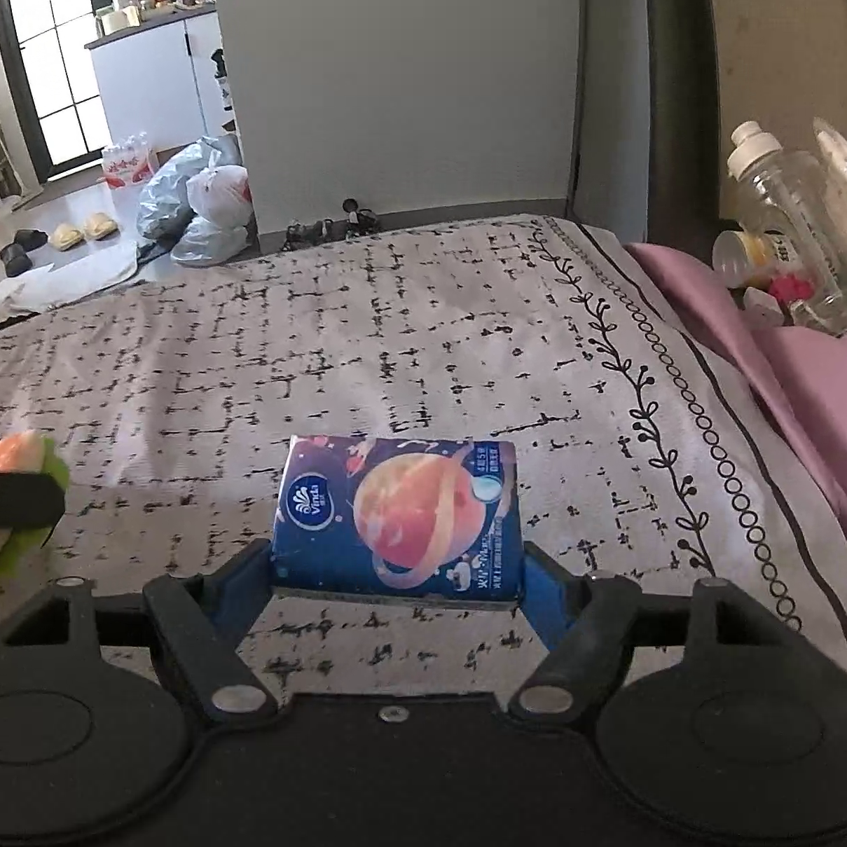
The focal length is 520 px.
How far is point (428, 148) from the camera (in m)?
1.272
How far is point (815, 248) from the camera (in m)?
0.377
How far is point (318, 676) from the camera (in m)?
0.212
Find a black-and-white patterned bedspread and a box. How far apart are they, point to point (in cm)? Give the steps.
Black-and-white patterned bedspread: pixel (525, 329), depth ≈ 33.6 cm
Box: pixel (373, 516), depth ≈ 13.1 cm
Gap in the image plane ≈ 12.6 cm
Depth gap = 33.6 − 13.1 = 20.5 cm
Straight-line distance = √(gap in the image plane² + depth gap²) = √(12.6² + 20.5²) = 24.1 cm
